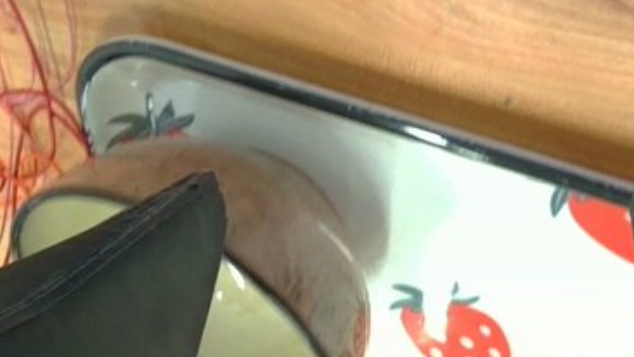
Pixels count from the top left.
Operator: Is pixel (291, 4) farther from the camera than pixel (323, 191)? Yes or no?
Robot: No
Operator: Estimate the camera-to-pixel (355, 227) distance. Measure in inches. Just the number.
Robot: 11.4
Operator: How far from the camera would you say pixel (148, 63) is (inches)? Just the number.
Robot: 10.6
